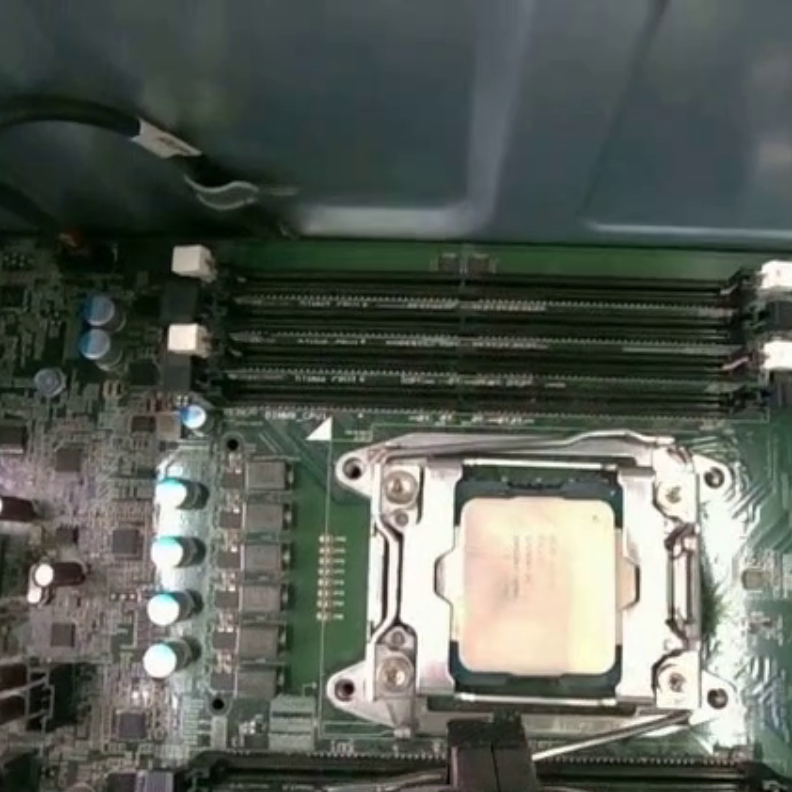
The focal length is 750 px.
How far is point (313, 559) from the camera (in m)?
0.192
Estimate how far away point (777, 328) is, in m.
0.184
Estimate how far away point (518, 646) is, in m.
0.182
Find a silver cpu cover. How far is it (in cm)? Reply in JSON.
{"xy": [535, 563], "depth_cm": 18.4}
